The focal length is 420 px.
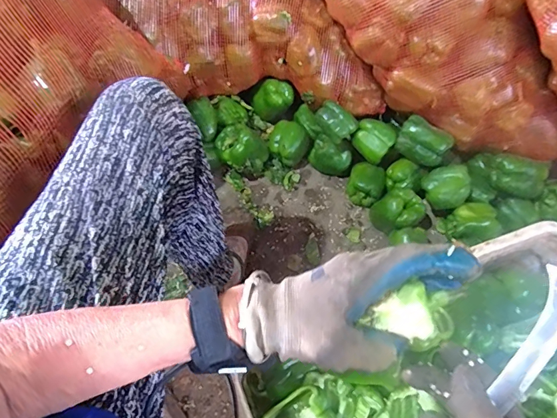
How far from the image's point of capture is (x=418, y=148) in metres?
0.839

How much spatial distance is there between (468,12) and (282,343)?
2.119 ft

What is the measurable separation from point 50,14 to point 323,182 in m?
0.595

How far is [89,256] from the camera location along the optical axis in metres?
0.392

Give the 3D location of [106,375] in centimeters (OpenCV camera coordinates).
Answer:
(-12.4, 12.0, 29.8)

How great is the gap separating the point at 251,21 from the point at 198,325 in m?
0.717

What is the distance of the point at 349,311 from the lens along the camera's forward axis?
0.930 ft

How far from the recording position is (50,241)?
38.4 cm

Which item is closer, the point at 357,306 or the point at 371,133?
the point at 357,306

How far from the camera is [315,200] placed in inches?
36.30

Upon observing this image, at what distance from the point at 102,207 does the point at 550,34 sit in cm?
68.3

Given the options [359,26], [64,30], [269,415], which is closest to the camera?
[269,415]

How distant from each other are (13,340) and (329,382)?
387 millimetres

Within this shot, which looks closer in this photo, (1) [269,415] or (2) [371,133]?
(1) [269,415]

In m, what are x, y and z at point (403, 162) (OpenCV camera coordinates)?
(0.265, -0.099, 0.880)

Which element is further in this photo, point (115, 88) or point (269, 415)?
point (269, 415)

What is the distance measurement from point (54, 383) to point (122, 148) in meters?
0.224

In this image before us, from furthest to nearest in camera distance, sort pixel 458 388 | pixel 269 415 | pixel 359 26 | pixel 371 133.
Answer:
1. pixel 371 133
2. pixel 359 26
3. pixel 269 415
4. pixel 458 388

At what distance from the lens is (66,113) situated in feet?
1.934

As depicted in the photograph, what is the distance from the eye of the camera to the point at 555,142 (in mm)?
842

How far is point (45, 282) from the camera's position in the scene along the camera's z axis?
1.237 ft

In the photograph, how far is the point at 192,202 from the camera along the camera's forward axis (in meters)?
0.517

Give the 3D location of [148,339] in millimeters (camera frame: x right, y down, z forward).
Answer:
(-93, 93, 297)
